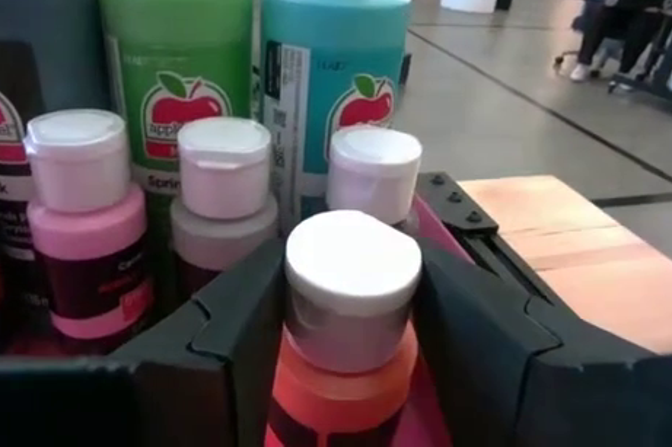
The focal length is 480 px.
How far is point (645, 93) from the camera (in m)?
3.356
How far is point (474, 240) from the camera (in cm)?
23.8
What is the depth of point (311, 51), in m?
0.143
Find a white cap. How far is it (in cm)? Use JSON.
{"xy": [75, 140], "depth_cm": 12.6}
